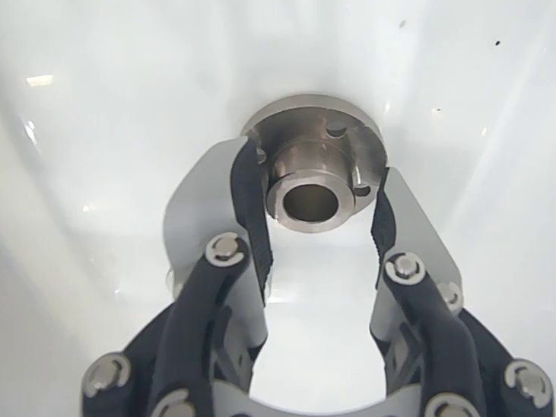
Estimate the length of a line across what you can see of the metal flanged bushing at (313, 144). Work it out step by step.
Physical size ~ 4.8 cm
Edges: (298, 95), (340, 225)
Size in pixels = sqrt((340 - 298)**2 + (225 - 95)**2) = 137 px
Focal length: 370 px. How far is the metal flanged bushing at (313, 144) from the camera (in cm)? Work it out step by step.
Depth = focal length * physical size / size in pixels = 370 * 4.8 / 137 = 13.0 cm
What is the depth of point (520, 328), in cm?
23.2
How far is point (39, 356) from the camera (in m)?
0.207
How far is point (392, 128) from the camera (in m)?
0.130
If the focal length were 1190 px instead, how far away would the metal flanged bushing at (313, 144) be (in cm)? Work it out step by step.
Depth = focal length * physical size / size in pixels = 1190 * 4.8 / 137 = 41.7 cm
